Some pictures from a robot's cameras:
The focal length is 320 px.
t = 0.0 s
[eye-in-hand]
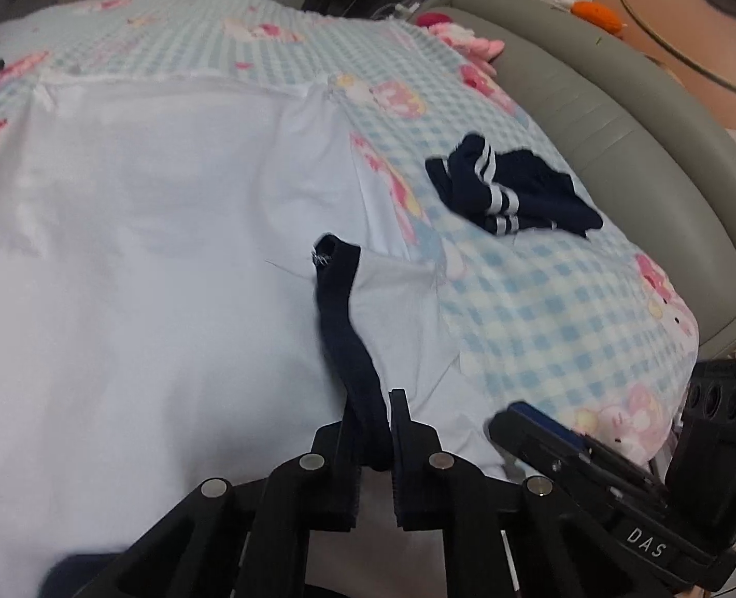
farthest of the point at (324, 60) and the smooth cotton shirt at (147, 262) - the point at (324, 60)
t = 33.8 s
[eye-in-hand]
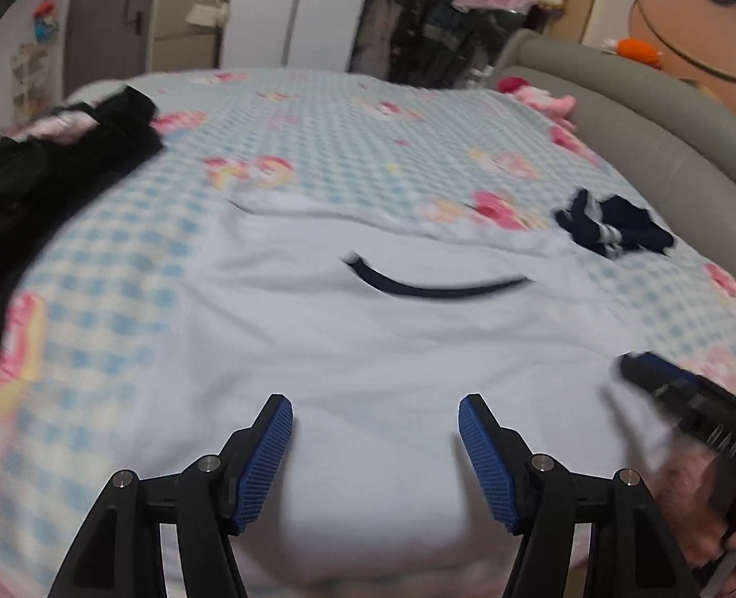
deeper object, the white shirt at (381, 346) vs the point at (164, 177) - the point at (164, 177)
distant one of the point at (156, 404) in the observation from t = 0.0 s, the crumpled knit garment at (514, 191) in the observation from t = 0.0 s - the crumpled knit garment at (514, 191) in the observation from t = 0.0 s
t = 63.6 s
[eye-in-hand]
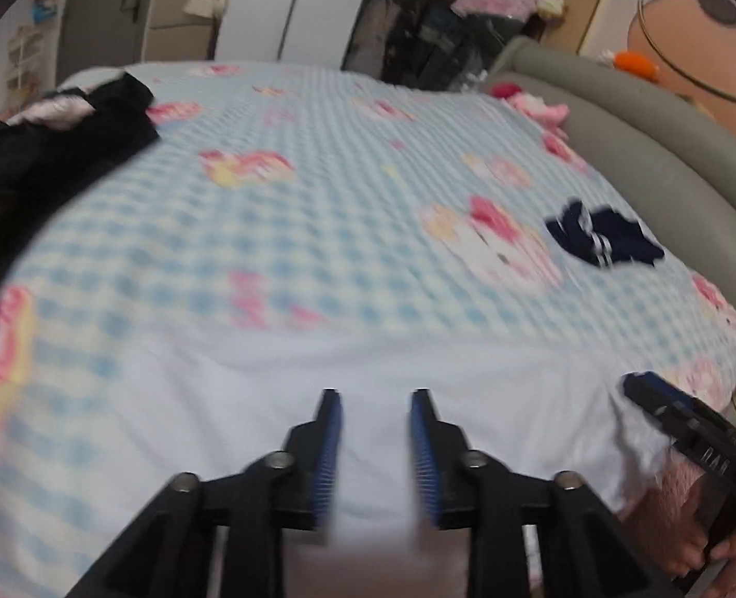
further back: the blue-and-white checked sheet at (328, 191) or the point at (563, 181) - the point at (563, 181)
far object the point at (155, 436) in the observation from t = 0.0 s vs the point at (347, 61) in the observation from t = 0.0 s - the point at (347, 61) in the observation from t = 0.0 s
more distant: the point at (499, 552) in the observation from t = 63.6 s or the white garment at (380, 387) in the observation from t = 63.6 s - the white garment at (380, 387) in the observation from t = 63.6 s
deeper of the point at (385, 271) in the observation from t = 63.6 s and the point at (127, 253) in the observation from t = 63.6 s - the point at (385, 271) in the observation from t = 63.6 s
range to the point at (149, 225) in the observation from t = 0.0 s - 144 mm
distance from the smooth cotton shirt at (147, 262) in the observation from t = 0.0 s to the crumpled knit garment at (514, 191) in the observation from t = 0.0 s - 327 mm
